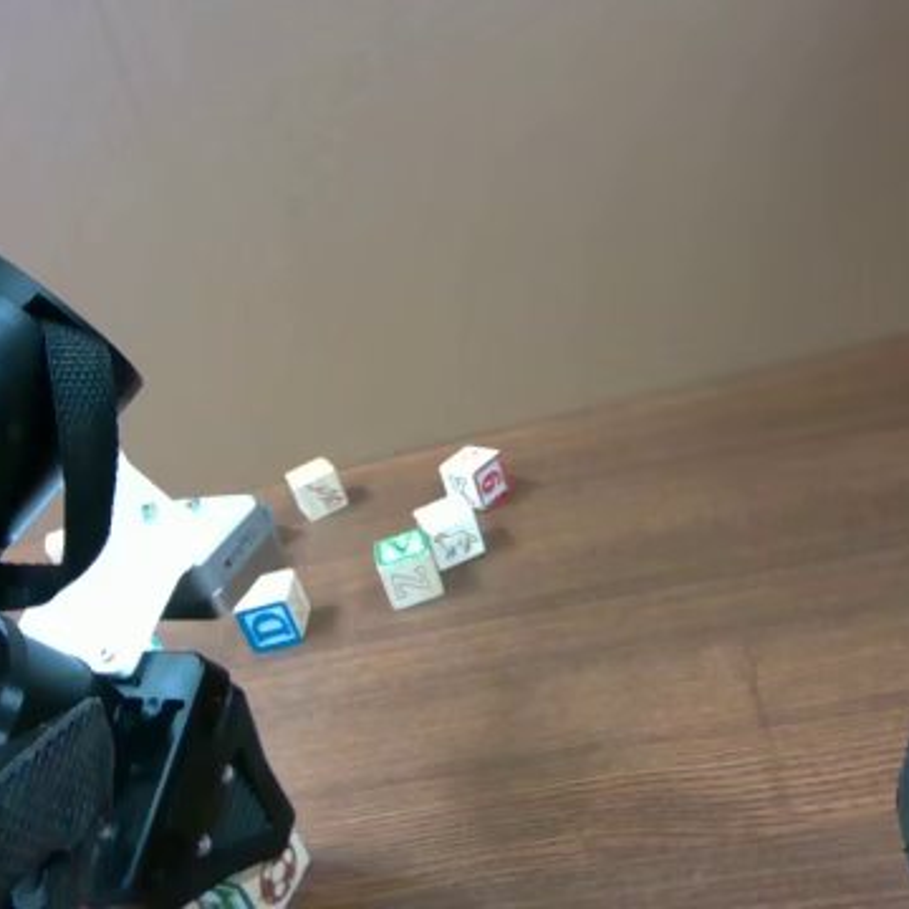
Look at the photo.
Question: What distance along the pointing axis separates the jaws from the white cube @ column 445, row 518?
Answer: The white cube @ column 445, row 518 is 0.346 meters ahead.

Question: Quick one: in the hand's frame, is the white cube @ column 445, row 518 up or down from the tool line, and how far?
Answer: Go 0.162 meters down.

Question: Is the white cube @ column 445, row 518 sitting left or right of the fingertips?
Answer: The answer is left.

